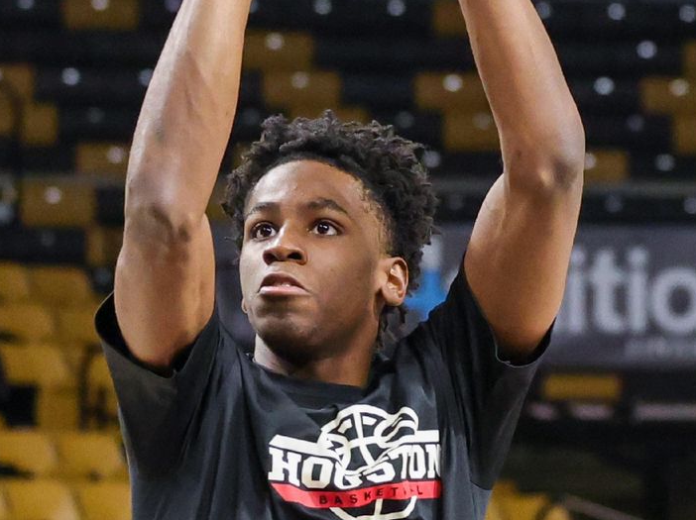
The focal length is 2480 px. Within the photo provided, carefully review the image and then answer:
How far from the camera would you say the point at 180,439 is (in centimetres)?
326

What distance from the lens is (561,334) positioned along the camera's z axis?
12.5 m

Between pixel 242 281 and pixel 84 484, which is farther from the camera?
pixel 84 484

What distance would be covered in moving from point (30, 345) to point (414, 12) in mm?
4707

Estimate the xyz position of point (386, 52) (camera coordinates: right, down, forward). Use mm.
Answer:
(242, -1321, 15728)

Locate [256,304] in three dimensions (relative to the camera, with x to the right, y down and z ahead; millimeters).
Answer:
(-122, 59, 3299)

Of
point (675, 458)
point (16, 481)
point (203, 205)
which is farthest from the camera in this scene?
point (675, 458)

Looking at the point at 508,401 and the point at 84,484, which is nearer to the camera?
the point at 508,401

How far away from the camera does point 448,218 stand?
12.9m

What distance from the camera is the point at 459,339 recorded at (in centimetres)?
358

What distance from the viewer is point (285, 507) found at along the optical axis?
322 centimetres

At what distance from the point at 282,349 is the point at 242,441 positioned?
158 millimetres

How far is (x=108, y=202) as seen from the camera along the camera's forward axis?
1416 centimetres

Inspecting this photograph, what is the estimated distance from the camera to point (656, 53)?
15.8 m

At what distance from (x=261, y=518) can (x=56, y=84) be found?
12.3 m

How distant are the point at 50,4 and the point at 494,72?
489 inches

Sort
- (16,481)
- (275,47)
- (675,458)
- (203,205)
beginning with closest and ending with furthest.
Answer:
(203,205) → (16,481) → (675,458) → (275,47)

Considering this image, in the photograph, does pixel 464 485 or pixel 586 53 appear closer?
pixel 464 485

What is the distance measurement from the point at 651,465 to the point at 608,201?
4.78 ft

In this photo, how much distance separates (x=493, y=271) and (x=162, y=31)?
12.3 meters

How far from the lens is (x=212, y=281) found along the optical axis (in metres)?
3.24

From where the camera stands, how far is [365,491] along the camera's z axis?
3242 millimetres

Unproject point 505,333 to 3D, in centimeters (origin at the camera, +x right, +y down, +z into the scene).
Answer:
(22, 10, 350)
